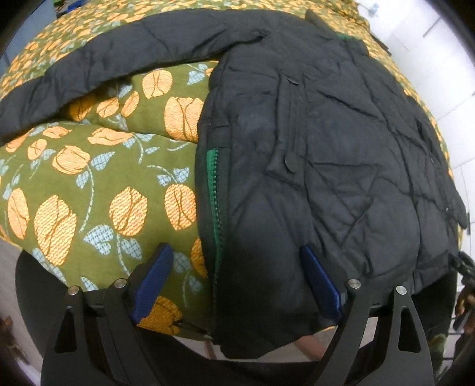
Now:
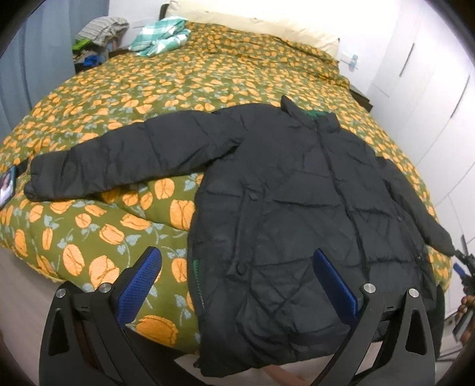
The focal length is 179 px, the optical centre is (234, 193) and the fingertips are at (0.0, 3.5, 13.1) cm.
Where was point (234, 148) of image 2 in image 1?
[261, 38]
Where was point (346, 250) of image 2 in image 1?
[399, 171]
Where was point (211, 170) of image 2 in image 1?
[234, 51]
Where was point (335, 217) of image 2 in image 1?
[382, 131]
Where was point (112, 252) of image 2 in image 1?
[67, 188]
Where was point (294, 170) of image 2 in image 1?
[332, 72]
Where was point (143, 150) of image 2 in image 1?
[141, 41]
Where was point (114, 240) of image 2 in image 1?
[73, 167]
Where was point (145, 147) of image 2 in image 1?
[143, 38]
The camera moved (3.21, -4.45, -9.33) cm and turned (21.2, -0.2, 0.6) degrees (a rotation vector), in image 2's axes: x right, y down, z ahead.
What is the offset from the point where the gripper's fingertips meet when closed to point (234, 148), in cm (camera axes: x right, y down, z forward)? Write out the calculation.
Same point in image 1: (261, 38)
Lens distortion: too large to triangulate
Estimated depth ≈ 33.7 cm
Right of the camera ≈ 0.1 cm
Down from the camera ≈ -8.7 cm
From the fingertips = (right, down, depth) − fingertips = (0.1, -8.7, 33.7) − (0.0, 3.5, 13.1) = (0.1, -12.2, 20.6) cm
If I closed now, would that point be between the fingertips? no
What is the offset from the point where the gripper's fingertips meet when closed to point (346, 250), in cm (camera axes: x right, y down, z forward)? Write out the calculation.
Same point in image 1: (399, 171)
Lens distortion: too large to triangulate
Estimated depth ≈ 23.2 cm
Right of the camera ≈ 17.6 cm
Down from the camera ≈ 9.0 cm
From the fingertips = (right, down, depth) − fingertips = (17.6, 9.0, 23.2) − (0.0, 3.5, 13.1) = (17.6, 5.5, 10.1) cm
If I closed now, would that point be between the fingertips? no
